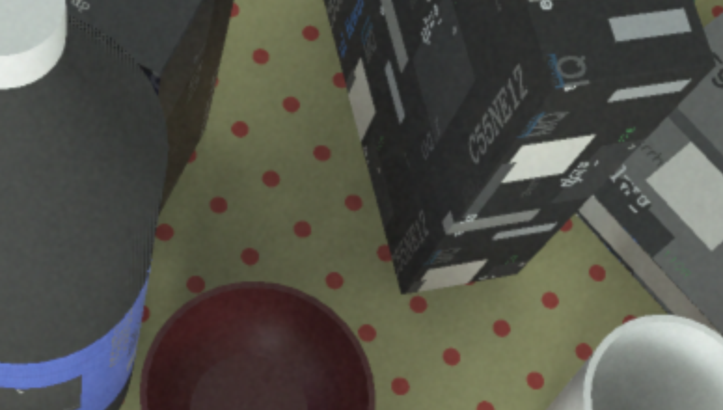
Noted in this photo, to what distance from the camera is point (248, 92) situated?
0.659 metres

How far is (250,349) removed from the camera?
1.982ft

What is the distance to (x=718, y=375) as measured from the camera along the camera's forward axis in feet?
1.819

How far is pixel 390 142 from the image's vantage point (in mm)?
615

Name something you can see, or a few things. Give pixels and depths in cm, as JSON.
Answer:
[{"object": "bottle", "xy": [15, 200], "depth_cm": 34.2}, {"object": "box", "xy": [504, 41], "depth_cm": 47.4}, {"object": "bowl", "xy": [258, 397], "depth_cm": 59.8}]

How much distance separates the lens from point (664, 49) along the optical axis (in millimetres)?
455

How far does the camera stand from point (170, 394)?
58.2 cm
